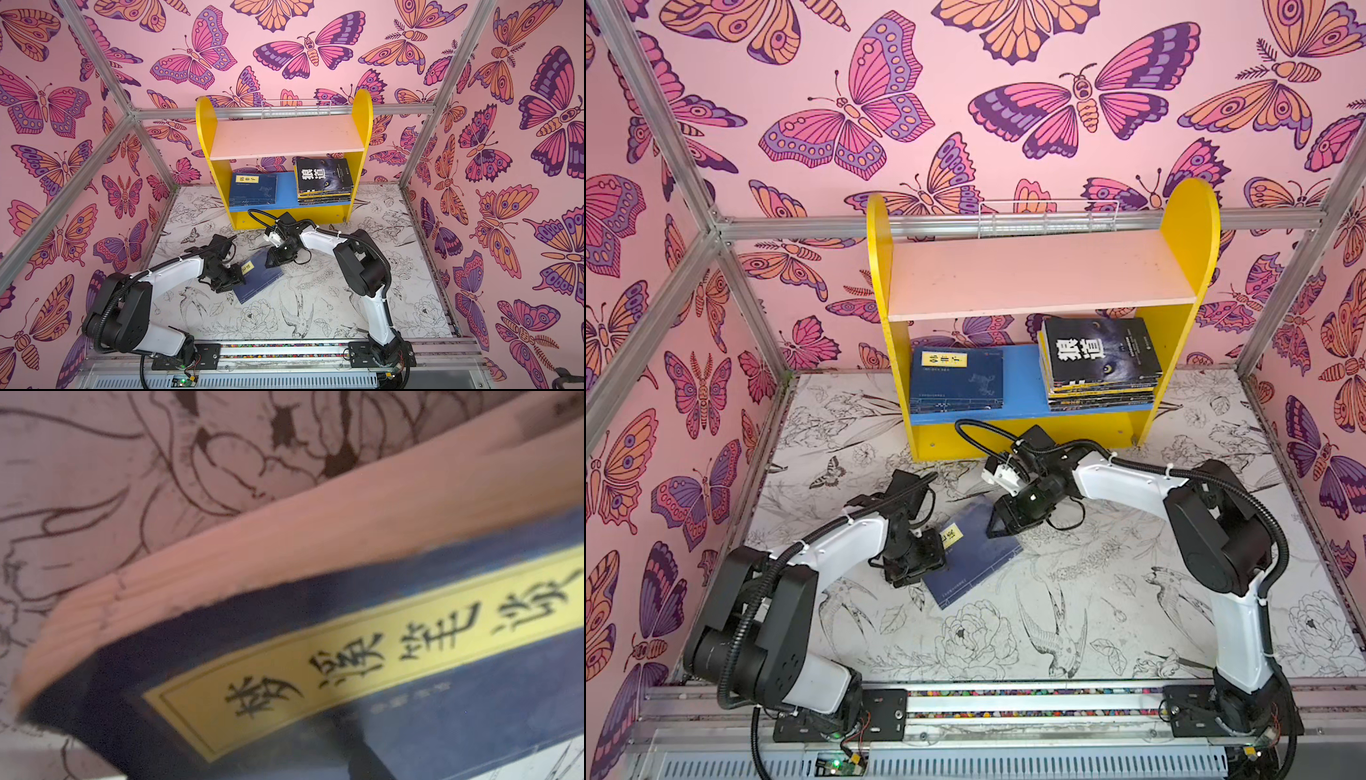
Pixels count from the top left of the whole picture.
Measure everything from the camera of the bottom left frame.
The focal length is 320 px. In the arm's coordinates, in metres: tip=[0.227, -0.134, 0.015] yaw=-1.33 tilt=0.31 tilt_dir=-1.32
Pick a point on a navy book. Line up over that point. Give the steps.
Navy book: pixel (462, 696)
Going straight down, the gripper lands at: (258, 764)
Error right in the image ≈ 0.050 m
Error up in the image ≈ 0.026 m
Image right, in the arm's axes = (cos(yaw), sin(yaw)) = (cos(-1.33), sin(-1.33)) = (0.238, -0.971)
Image up, in the arm's axes = (-sin(yaw), cos(yaw)) = (0.971, 0.238)
Move = error right × image right + error up × image up = 0.050 × (0.238, -0.971) + 0.026 × (0.971, 0.238) = (0.037, -0.042) m
New position = tip + move = (0.227, -0.134) + (0.037, -0.042) = (0.264, -0.176) m
Distance to move = √(0.037² + (-0.042)²) = 0.056 m
Lined up already (within 0.02 m)? 0.056 ≥ 0.02, so no
